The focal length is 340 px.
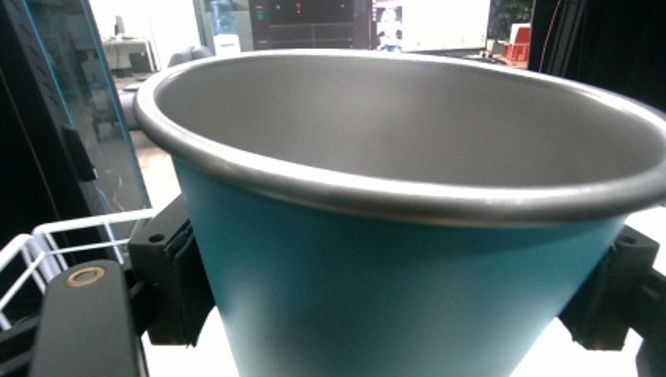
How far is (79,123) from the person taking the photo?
1.22m

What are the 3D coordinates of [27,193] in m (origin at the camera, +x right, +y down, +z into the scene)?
(-0.849, 0.014, 0.939)

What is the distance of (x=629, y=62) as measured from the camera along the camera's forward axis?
42.82 inches

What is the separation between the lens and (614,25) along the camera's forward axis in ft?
3.53

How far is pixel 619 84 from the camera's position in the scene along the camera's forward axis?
3.660 feet

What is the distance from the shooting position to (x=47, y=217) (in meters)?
0.99

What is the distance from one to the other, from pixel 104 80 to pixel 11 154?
2.107 feet

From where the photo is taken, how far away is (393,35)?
1769 mm

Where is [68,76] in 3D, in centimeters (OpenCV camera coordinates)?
(-92.5, -39.3, 118.0)

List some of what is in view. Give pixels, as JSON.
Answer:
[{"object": "teal cup", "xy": [401, 266]}]

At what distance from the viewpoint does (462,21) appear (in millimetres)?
1789

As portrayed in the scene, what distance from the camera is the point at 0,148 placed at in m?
0.88

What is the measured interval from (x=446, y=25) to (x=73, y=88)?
1705mm

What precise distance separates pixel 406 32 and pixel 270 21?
2.295 ft

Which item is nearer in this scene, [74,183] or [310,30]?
[74,183]

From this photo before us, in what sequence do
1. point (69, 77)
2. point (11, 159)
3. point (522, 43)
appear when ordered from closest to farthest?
point (11, 159)
point (69, 77)
point (522, 43)

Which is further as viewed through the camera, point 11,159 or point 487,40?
point 487,40

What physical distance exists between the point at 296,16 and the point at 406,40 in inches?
22.96
